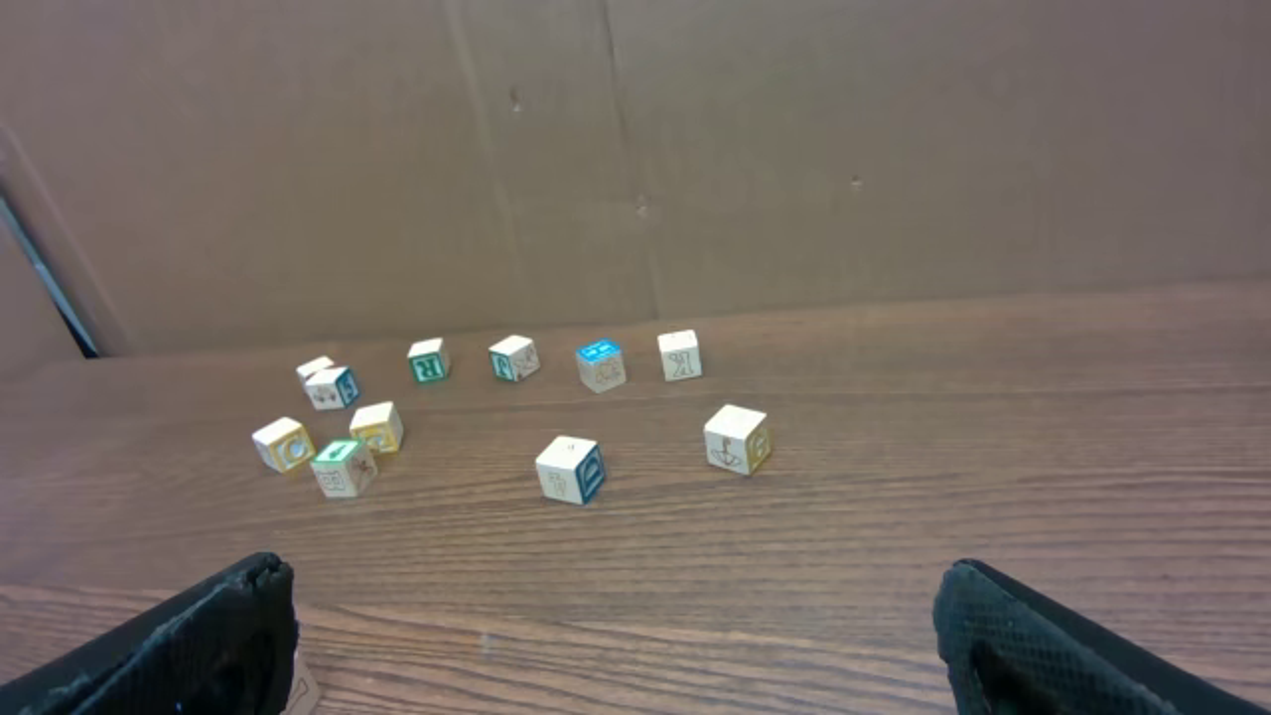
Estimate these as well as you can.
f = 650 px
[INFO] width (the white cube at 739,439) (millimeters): 42
